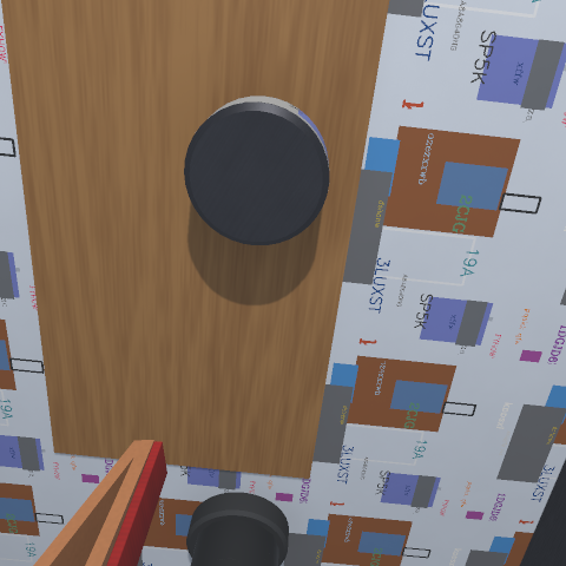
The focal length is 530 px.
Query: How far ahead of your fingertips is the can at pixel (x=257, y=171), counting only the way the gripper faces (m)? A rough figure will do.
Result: 0.23m.
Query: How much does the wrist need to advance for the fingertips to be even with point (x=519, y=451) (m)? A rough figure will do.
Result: 0.26m.
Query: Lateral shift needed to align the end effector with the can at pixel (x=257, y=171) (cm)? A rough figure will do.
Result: 4cm left.
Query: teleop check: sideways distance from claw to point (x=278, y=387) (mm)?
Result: 35mm left.
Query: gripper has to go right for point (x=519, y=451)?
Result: Yes.
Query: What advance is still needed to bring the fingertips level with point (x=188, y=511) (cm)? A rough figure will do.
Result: 27cm.
